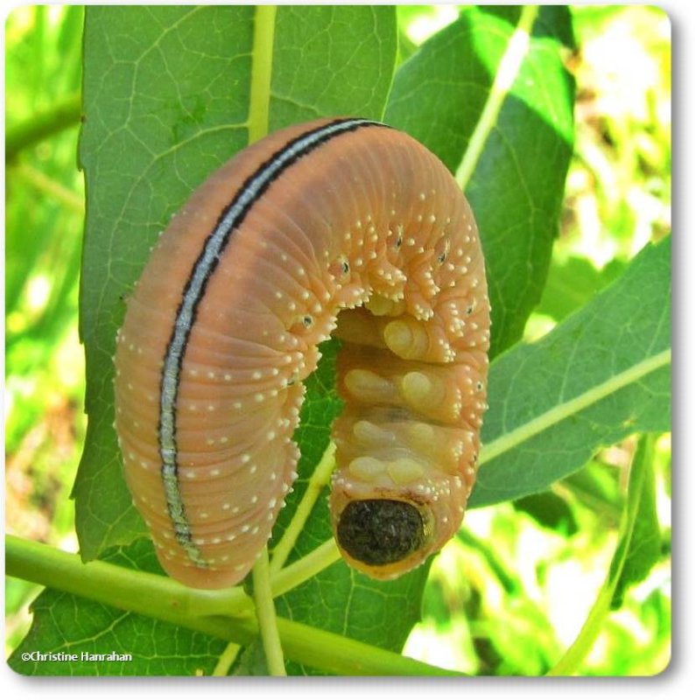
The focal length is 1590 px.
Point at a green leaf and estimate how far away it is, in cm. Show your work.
Position in the image: (174, 146)
Edge pixels: (82, 553), (257, 10)
Span in the image = √((257 − 82)² + (553 − 10)²) = 571 px
Physical span ≈ 2.9 cm
Depth = focal length × physical span ÷ span in the image = 1590 × 2.9 ÷ 571 = 8.1 cm
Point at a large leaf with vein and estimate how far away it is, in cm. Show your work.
Position in the image: (581, 384)
Edge pixels: (476, 502), (668, 237)
Span in the image = √((668 − 476)² + (502 − 237)²) = 327 px
Physical span ≈ 1.9 cm
Depth = focal length × physical span ÷ span in the image = 1590 × 1.9 ÷ 327 = 9.2 cm
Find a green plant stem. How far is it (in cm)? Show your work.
Position in the image: (198, 609)
Edge pixels: (5, 553), (453, 672)
Span in the image = √((453 − 5)² + (672 − 553)²) = 464 px
Physical span ≈ 2.5 cm
Depth = focal length × physical span ÷ span in the image = 1590 × 2.5 ÷ 464 = 8.6 cm
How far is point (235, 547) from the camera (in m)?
0.08
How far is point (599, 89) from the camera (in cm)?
9.9
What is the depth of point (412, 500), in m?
0.08
